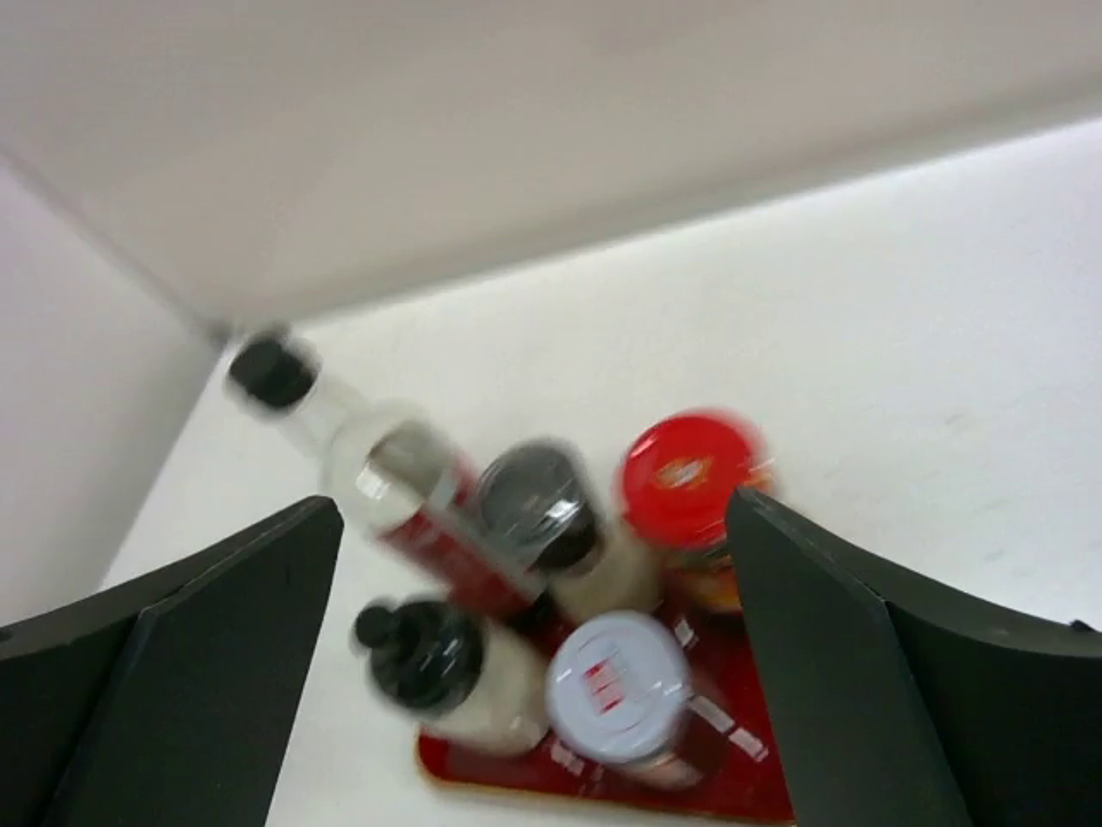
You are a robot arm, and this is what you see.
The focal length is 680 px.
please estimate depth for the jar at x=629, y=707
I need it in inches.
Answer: 11.3 inches
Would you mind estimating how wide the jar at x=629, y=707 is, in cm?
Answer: 6.0 centimeters
